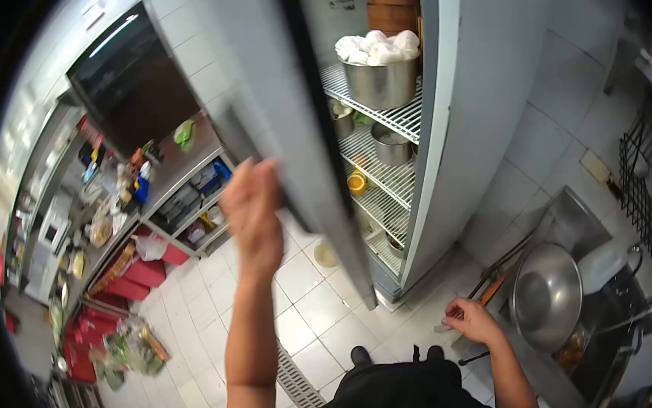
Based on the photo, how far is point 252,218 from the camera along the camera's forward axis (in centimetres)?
19.6

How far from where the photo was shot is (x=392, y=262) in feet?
3.367

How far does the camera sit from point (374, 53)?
0.322 metres

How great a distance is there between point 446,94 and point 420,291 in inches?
52.80

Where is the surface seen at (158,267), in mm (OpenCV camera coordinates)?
(-1609, 556, 1736)

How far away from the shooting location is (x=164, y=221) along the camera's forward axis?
4.641 feet

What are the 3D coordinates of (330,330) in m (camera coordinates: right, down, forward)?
(0.019, 0.813, 1.347)

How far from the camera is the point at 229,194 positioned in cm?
20.1

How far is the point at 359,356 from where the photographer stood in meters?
1.181

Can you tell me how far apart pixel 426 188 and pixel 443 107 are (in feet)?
0.551

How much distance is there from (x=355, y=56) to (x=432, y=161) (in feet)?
0.727

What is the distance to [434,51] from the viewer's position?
18.2cm

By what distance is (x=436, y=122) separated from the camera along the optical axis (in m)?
0.253

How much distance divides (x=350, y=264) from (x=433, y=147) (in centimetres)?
24.4

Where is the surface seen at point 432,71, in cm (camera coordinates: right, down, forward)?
(11.1, -14.7, 20.4)

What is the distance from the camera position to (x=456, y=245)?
1.256 m
